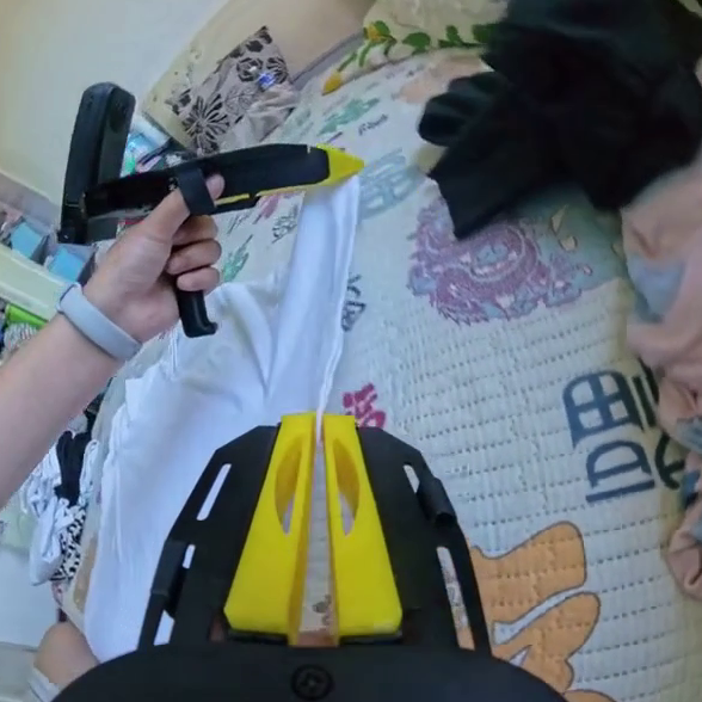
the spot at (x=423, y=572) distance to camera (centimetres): 6.1
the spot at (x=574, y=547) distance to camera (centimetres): 12.0
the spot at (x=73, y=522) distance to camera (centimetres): 52.9
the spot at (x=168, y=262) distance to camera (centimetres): 21.7
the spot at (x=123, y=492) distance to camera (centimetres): 42.9
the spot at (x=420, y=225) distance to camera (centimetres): 29.6
